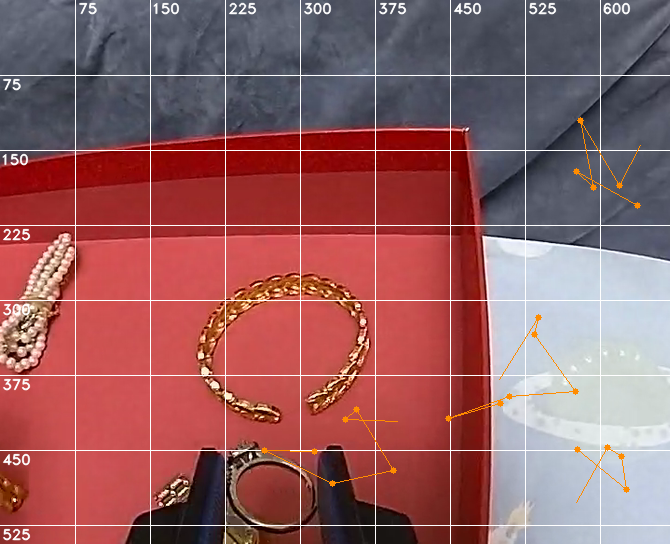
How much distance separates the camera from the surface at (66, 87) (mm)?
About 653 millimetres.

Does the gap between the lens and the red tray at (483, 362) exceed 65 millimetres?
Yep.

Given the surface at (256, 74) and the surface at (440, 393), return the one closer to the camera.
The surface at (440, 393).

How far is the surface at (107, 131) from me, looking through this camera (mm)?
About 684 millimetres.

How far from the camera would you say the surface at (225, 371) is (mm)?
About 192 millimetres.

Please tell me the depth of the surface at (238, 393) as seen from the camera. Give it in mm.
About 186 millimetres.

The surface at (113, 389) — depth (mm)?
About 193 millimetres.

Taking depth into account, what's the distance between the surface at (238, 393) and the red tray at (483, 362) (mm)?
About 91 millimetres.

